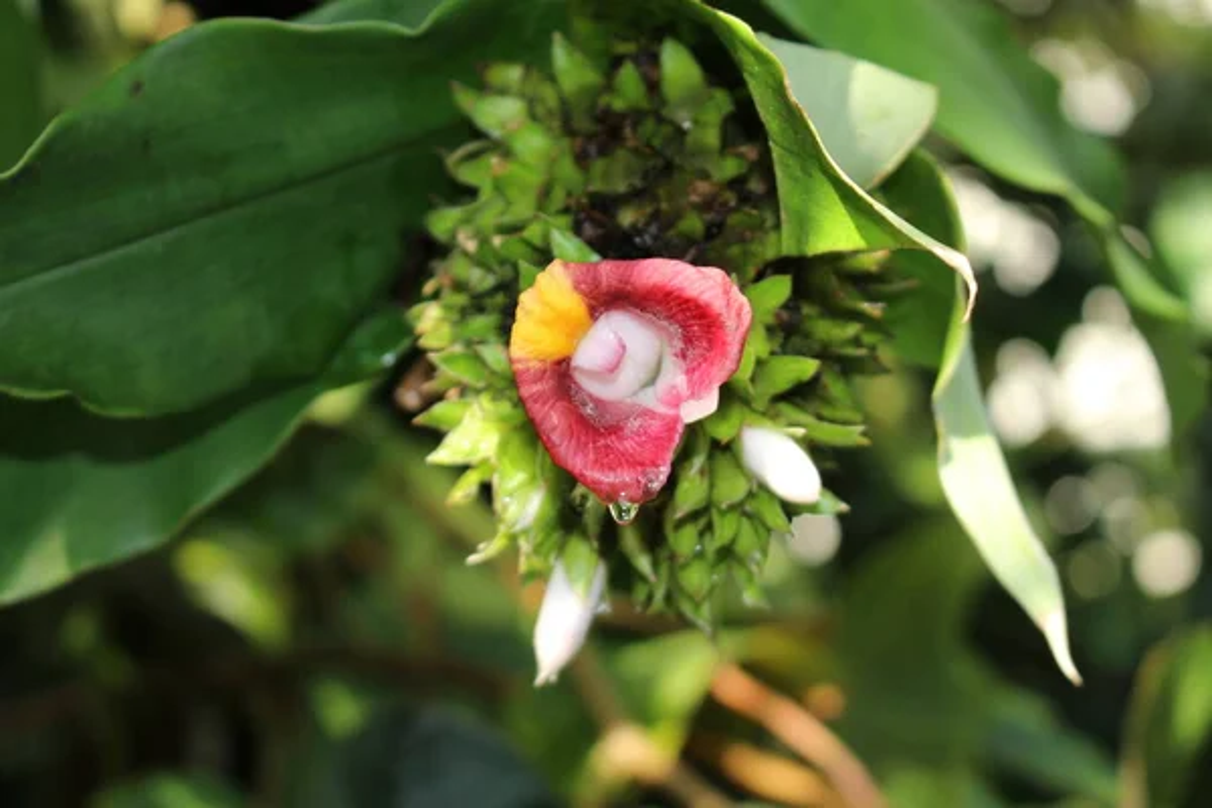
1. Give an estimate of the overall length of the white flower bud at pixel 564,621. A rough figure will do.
0.02 m
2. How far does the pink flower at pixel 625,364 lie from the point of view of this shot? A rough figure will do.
0.30 m
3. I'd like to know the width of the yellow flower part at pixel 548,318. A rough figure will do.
0.01 m
